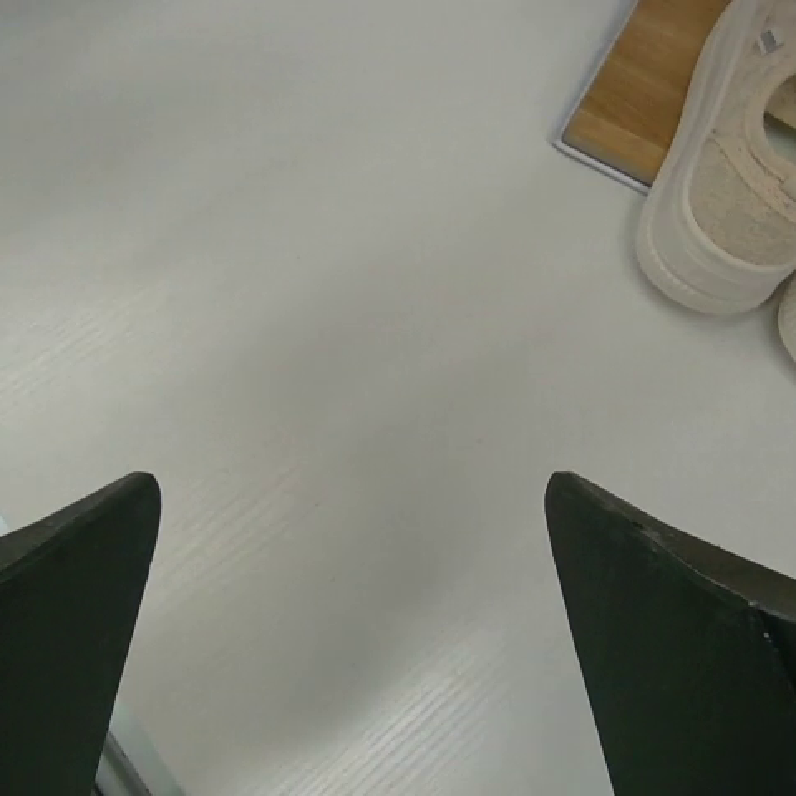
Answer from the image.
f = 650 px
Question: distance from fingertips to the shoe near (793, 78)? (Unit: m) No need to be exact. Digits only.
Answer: 0.30

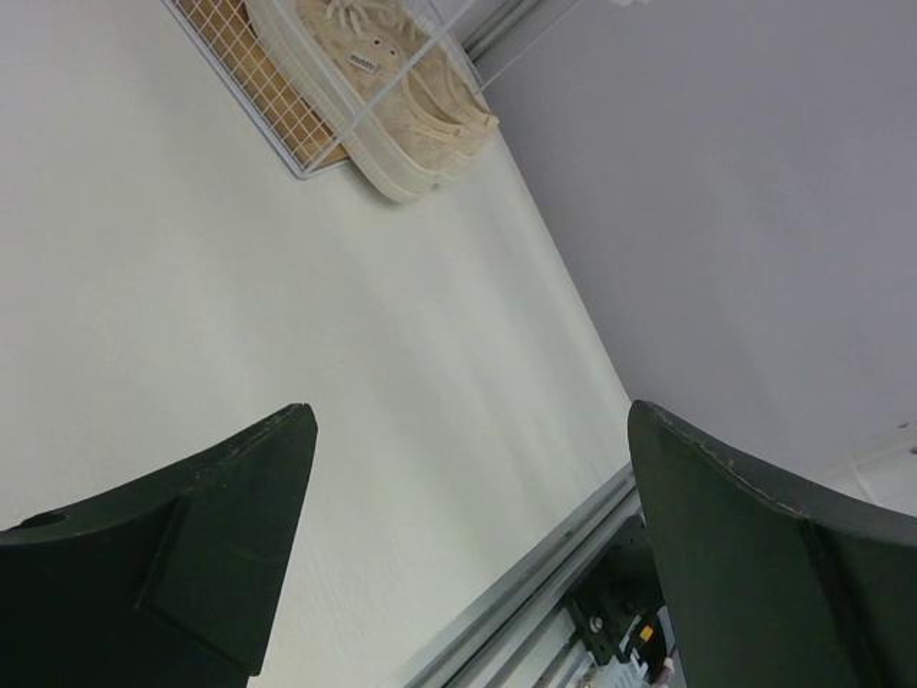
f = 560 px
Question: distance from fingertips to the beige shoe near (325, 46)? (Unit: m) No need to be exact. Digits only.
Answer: 0.44

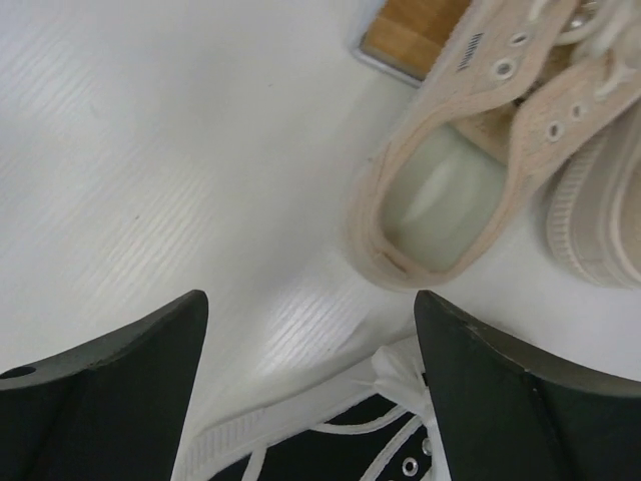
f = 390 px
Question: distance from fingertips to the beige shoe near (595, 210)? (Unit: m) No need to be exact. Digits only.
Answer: 0.18

